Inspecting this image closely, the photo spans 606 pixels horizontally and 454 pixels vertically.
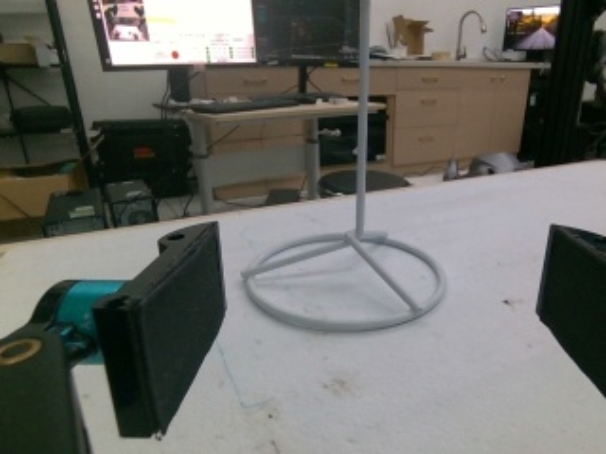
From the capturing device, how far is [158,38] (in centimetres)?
153.7

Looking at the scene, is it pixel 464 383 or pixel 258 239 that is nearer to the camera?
pixel 464 383

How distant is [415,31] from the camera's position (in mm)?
2721

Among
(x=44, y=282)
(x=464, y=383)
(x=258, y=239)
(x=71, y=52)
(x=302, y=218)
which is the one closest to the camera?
(x=464, y=383)

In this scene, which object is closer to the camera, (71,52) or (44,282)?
(44,282)

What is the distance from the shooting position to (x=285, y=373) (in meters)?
0.20

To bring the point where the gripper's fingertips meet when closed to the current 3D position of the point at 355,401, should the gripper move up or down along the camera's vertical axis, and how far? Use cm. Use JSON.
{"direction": "down", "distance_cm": 7.0}

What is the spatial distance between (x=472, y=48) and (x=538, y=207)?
3101 mm

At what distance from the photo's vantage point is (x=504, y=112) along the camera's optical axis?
2816 mm

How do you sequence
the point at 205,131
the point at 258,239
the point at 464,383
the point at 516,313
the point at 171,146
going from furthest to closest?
the point at 171,146
the point at 205,131
the point at 258,239
the point at 516,313
the point at 464,383

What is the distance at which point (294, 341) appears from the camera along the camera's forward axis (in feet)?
0.74

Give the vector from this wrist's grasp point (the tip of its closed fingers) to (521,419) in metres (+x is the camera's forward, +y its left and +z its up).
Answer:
(0.052, -0.072, -0.074)

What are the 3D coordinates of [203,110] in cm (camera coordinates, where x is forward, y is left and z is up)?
(147.3, 34.3, 40.7)

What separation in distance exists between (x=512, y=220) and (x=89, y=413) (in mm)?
367

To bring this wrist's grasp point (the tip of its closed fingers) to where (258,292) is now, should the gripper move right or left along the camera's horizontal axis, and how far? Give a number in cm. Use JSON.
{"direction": "left", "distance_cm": 4.8}

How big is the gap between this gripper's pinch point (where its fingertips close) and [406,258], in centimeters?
21.2

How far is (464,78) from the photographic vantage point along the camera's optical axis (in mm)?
2640

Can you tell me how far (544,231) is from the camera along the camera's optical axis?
0.35 metres

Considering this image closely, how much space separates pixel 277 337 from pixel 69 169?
2.41 m

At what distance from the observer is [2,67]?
253.6 centimetres

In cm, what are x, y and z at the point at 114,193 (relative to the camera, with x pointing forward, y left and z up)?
(167.7, 73.1, 13.0)

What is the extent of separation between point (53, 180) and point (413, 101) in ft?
6.83

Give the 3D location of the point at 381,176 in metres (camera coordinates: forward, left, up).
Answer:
(1.477, -0.287, 0.182)

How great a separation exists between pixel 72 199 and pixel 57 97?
1.57 m

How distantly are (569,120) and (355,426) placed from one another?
2.06 meters

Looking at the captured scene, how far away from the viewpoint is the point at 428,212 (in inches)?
16.42

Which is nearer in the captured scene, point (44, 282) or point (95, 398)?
point (95, 398)
